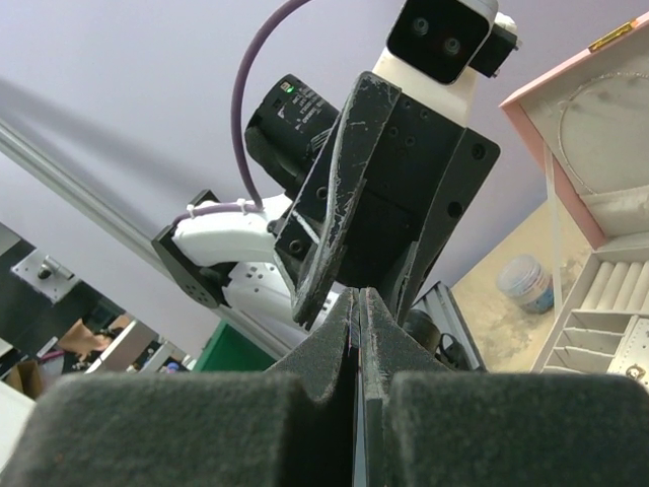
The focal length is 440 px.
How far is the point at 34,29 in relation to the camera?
2.339 feet

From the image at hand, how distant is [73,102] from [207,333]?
50.1cm

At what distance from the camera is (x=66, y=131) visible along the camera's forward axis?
30.05 inches

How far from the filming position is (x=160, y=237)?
20.12 inches

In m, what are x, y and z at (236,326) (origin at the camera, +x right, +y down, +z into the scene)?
(-0.155, 0.148, 0.803)

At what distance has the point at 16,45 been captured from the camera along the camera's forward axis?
2.377ft

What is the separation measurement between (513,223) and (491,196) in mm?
64

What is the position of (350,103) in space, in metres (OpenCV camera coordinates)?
(0.012, -0.064, 0.204)

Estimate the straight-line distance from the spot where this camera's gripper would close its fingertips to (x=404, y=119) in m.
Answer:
0.105

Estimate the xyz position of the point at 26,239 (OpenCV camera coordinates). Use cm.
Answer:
(-64.0, -0.7, 100.5)

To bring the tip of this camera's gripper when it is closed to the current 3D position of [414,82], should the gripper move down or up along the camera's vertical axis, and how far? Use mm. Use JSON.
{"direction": "up", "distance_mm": 102}

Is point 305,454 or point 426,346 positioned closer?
point 305,454

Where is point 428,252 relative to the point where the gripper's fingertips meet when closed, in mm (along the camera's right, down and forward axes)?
(33, -14, 37)

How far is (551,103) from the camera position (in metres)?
0.355

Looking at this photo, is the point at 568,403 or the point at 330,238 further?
the point at 330,238

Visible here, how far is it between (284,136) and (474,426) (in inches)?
10.85

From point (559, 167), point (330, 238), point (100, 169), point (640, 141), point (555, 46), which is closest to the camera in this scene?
point (330, 238)

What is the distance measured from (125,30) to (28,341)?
858 millimetres

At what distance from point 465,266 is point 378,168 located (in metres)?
0.615

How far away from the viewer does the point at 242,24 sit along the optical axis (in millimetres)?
673

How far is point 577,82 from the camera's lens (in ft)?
1.065

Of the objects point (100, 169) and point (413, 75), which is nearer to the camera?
point (413, 75)

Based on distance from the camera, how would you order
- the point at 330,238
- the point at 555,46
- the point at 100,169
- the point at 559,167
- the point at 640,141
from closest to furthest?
the point at 330,238, the point at 640,141, the point at 559,167, the point at 555,46, the point at 100,169

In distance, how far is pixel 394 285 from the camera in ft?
0.569

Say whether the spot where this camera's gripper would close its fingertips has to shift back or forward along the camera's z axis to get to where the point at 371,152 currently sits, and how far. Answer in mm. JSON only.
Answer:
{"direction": "forward", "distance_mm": 48}

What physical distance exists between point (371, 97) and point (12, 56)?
0.764 metres

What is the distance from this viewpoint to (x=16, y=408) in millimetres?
2630
